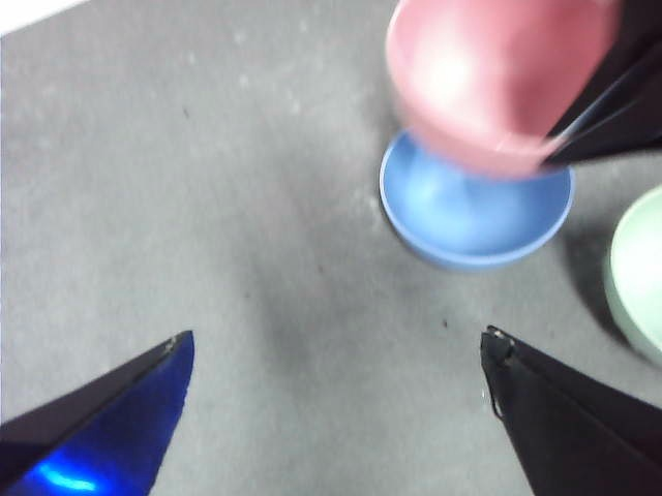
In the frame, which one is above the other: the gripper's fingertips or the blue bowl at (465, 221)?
The blue bowl at (465, 221) appears above the gripper's fingertips in the frame.
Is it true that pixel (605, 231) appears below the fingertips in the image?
No.
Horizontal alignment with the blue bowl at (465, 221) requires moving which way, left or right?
It's right for the blue bowl at (465, 221).
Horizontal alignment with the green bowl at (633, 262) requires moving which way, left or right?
It's right for the green bowl at (633, 262).
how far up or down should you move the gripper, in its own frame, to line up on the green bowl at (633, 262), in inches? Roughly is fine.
Go 3 inches down.
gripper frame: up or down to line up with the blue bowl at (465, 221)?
You'd move down.
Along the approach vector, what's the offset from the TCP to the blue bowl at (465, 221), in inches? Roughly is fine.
It's 12 inches.
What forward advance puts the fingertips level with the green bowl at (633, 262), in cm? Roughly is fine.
The green bowl at (633, 262): 25 centimeters.
